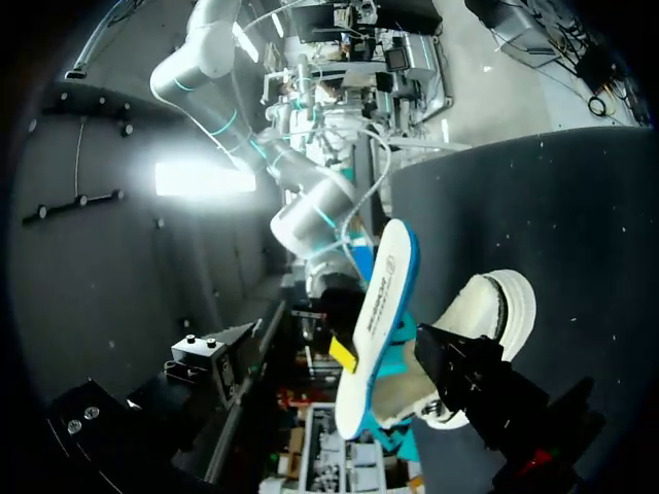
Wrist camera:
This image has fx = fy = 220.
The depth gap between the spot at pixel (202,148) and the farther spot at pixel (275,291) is nine feet.
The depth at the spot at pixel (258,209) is seventeen feet.
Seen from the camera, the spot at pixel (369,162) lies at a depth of four feet.
